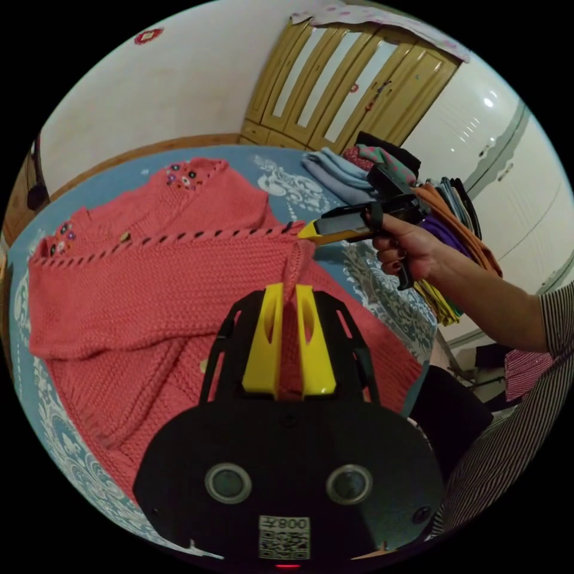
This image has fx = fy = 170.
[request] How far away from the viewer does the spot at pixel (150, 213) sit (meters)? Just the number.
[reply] 0.292
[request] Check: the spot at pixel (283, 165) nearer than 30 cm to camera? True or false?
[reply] False
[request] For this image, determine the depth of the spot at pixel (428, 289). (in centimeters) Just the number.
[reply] 55.4
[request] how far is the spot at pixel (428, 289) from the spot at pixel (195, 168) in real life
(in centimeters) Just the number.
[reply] 96.6
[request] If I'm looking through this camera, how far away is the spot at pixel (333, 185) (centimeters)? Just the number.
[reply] 69.6
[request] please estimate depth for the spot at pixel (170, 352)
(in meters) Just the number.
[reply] 0.198
